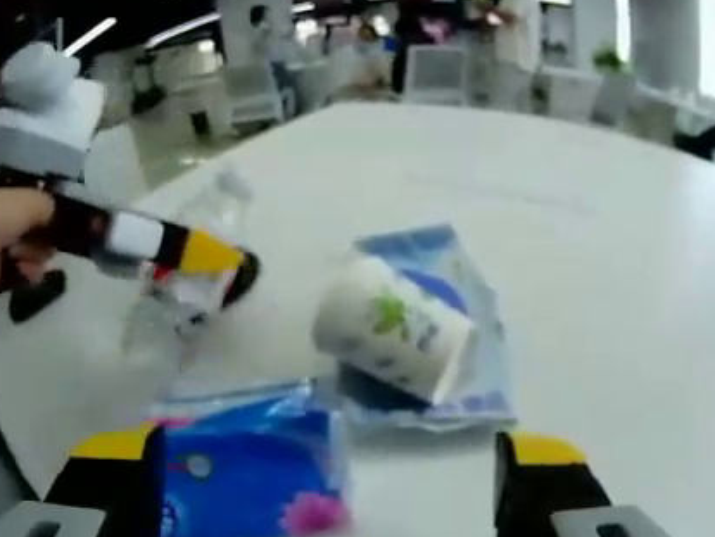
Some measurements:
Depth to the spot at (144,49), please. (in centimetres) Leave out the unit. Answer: 386.0
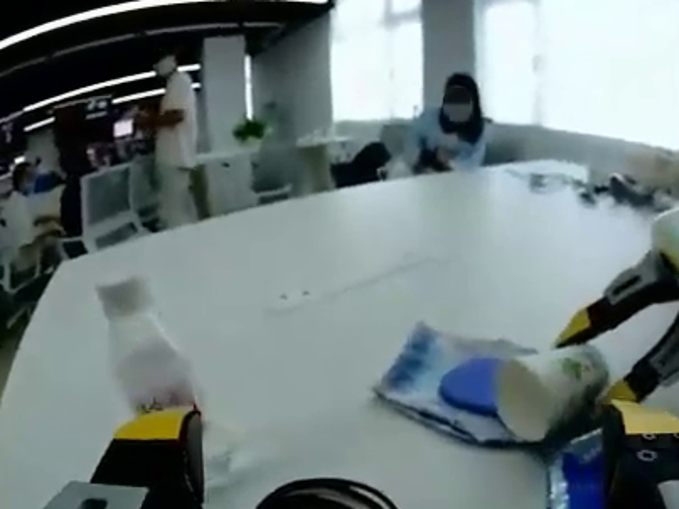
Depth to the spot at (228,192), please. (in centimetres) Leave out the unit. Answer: 293.1
